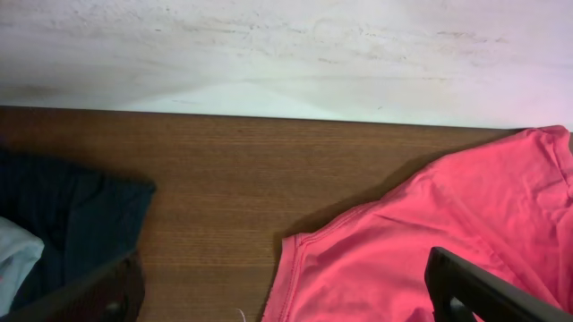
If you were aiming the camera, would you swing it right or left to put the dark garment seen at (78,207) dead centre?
left
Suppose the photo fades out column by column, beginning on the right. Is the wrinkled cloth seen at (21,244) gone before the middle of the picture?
no
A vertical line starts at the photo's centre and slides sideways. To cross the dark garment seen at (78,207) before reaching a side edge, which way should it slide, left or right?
left
